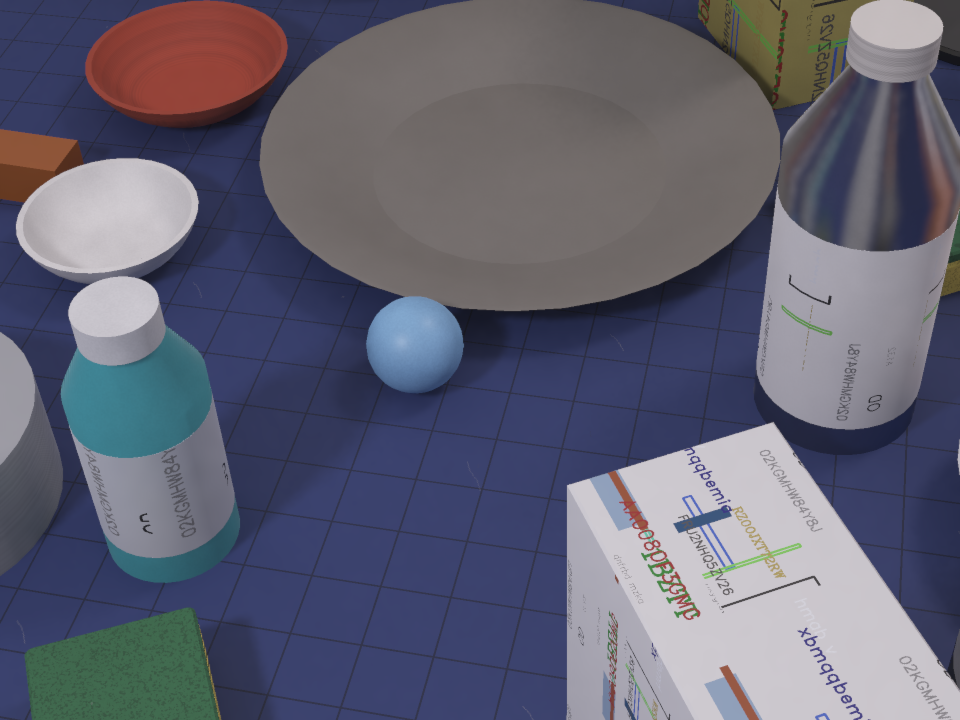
Question: Give the depth of the bowl near (187, 62) relative to the camera.
Answer: about 0.834 m

Question: Of the bottle near (147, 435) and the plate near (520, 153), is the latter farther from the camera?
Answer: yes

Question: Measure the plate near (520, 153) to the bowl near (187, 62), straight line.
Answer: about 0.194 m

Question: Who's closer to the camera, the ball near (414, 344) or the surface at (775, 643)?
Answer: the surface at (775, 643)

Question: Distance from camera: which is greater, the surface at (831, 160) or the surface at (147, 200)?
Answer: the surface at (147, 200)

Question: Depth of the surface at (487, 237) from the viewer?
Answer: about 0.723 m

Question: Can you tell how far the surface at (819, 180) is from the camera?
Answer: about 0.546 m

